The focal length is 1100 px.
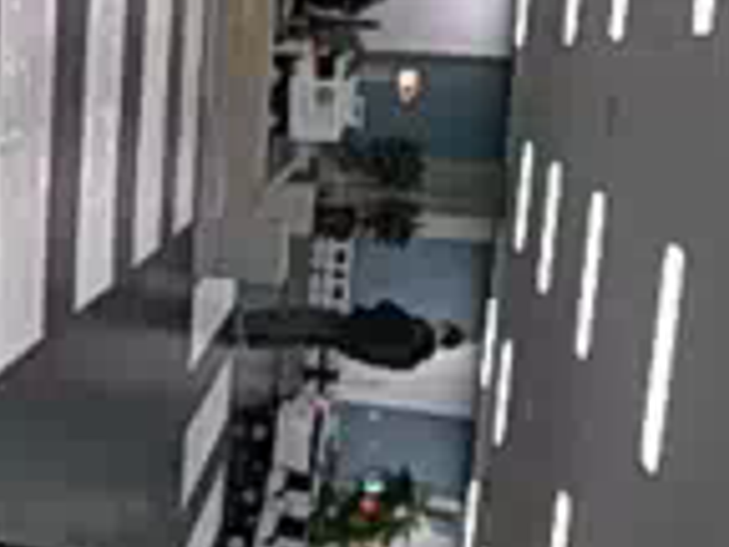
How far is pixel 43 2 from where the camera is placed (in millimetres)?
3373

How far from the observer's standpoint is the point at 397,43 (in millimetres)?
15127

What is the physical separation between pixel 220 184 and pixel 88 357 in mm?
2720

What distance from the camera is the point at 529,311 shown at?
39.724ft

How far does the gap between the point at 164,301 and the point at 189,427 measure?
147.7 cm

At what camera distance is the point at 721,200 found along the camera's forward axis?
5.89 metres

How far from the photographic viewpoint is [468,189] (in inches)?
601.80

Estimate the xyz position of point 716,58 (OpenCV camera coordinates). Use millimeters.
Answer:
(1735, -1119, 6143)

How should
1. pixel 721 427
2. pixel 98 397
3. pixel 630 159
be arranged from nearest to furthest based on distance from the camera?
pixel 98 397, pixel 721 427, pixel 630 159

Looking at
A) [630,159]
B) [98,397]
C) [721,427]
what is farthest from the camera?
[630,159]

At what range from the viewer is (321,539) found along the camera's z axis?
11.11 meters

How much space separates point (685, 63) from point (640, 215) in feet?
3.83

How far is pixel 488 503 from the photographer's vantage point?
13.24 m

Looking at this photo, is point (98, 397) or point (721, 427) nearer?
point (98, 397)

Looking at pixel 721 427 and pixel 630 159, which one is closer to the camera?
pixel 721 427

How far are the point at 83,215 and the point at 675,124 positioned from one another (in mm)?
3971

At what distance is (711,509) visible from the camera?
564.2 cm

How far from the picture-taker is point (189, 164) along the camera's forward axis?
20.555 feet

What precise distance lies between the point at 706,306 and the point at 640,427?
4.337 ft

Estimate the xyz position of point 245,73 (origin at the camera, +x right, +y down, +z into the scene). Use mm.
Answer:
(-799, -1340, 7330)

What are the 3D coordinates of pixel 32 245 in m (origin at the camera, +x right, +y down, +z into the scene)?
(-1.102, -0.088, 3.555)

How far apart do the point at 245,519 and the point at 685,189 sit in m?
4.74

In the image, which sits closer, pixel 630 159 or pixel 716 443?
pixel 716 443
